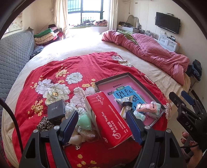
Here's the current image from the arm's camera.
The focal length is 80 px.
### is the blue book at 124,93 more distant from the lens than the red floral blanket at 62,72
no

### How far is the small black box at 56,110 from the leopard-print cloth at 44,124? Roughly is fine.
roughly 10 centimeters

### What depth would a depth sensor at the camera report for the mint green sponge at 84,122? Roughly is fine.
The depth is 22 centimeters.

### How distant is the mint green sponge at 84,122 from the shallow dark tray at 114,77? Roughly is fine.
Estimated: 29 centimeters.

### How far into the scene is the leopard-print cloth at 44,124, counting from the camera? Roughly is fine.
About 23 centimeters.

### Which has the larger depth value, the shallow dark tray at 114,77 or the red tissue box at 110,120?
Probably the shallow dark tray.

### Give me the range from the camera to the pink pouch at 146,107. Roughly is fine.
It's about 28 centimeters away.

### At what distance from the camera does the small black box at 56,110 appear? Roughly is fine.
Close to 24 centimeters.

